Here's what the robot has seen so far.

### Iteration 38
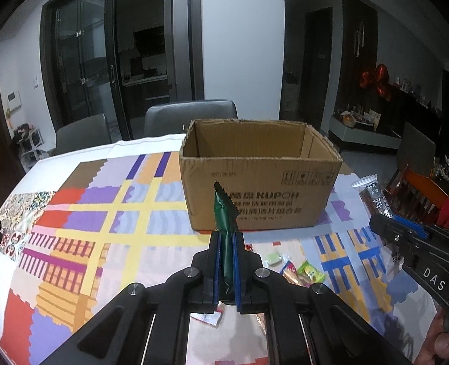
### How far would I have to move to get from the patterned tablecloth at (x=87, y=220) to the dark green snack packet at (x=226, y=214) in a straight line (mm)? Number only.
383


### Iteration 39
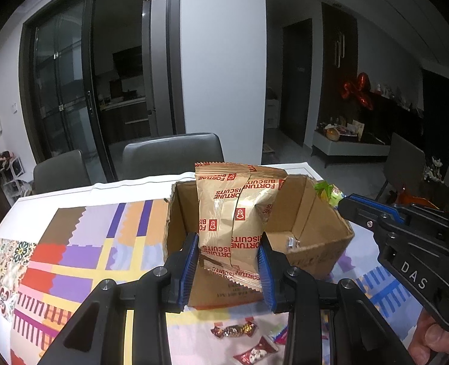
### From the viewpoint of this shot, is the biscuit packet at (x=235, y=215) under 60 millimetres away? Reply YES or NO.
NO

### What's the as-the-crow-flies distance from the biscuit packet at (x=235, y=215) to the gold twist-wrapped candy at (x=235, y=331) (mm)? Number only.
219

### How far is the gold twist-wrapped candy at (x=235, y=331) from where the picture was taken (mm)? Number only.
200


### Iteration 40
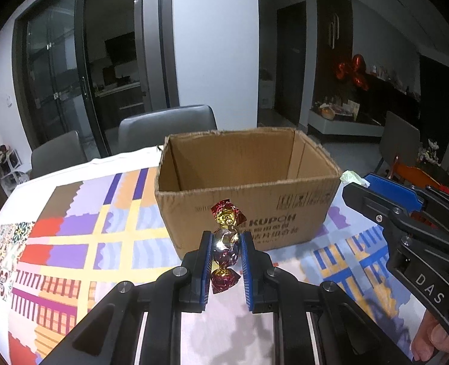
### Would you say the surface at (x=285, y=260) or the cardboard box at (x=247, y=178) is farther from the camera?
cardboard box at (x=247, y=178)

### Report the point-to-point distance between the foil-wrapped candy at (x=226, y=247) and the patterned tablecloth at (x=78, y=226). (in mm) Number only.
414

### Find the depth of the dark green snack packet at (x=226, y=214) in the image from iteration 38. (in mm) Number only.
120

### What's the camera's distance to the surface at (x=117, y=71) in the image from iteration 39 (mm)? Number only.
2552


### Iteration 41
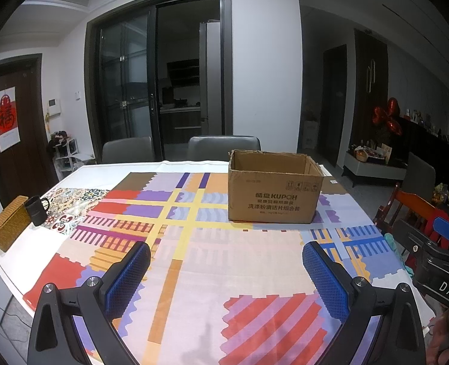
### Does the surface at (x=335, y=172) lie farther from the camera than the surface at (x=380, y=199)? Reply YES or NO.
YES

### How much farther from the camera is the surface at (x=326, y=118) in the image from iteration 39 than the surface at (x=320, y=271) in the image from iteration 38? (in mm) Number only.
1891

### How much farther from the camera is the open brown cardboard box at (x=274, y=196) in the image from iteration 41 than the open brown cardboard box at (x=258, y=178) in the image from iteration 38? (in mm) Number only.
192

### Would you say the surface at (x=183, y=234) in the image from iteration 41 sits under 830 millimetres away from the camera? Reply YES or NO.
YES

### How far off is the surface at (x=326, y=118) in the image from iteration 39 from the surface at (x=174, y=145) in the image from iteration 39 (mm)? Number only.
2294

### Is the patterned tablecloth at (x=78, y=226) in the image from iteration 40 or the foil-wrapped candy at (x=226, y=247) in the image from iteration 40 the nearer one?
foil-wrapped candy

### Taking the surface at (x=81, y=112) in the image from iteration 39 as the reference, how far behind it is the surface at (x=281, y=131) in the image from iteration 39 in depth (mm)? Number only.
2250

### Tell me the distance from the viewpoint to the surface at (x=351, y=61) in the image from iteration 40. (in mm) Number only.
1707

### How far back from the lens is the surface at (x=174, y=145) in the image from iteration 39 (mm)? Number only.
625

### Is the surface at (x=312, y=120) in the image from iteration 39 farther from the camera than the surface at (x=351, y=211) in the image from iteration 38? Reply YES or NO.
YES

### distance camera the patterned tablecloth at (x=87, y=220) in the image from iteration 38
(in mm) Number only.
331

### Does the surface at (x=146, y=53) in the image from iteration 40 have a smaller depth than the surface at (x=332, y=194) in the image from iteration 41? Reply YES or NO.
NO

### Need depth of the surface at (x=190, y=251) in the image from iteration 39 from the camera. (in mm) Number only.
97

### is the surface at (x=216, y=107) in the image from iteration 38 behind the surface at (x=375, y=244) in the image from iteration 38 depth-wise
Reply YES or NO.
YES

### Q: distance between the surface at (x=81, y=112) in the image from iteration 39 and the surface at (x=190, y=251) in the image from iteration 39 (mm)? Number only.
1691

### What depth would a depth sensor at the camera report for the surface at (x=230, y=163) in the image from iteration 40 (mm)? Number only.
336

